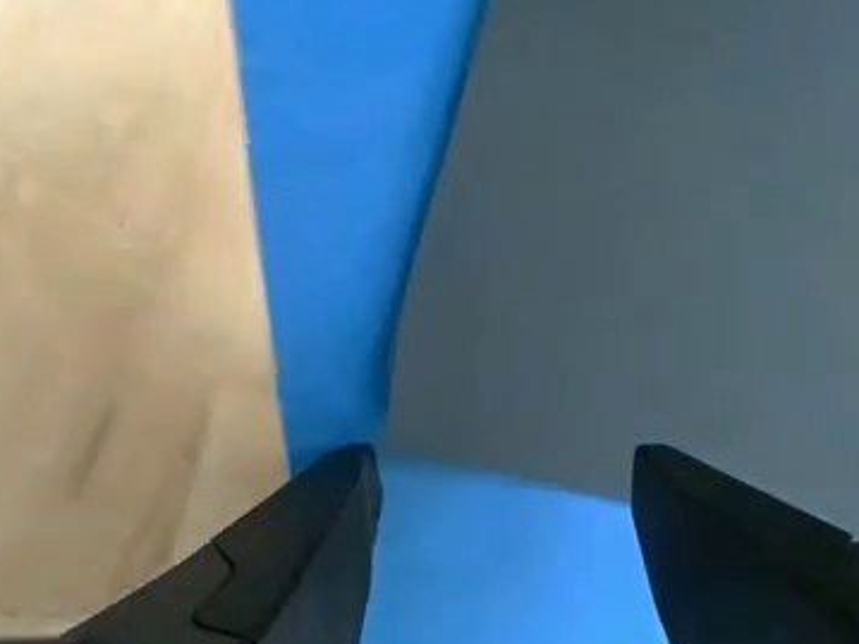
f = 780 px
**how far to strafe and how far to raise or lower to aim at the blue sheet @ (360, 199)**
2 centimeters left and 4 centimeters up in the tool frame.

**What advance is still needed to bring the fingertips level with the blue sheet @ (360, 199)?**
Looks like 1 centimeter.

